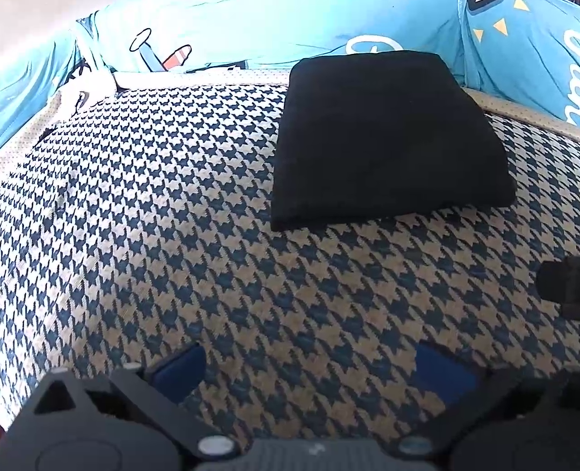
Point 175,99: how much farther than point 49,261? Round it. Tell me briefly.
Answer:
Depth-wise, point 175,99 exceeds point 49,261 by 17 cm.
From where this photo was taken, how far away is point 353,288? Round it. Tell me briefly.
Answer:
Along the camera's viewing axis, point 353,288 is 22 cm out.
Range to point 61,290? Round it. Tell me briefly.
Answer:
Point 61,290 has a depth from the camera of 25 cm.
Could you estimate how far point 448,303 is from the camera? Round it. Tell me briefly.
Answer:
Point 448,303 sits 20 cm from the camera.
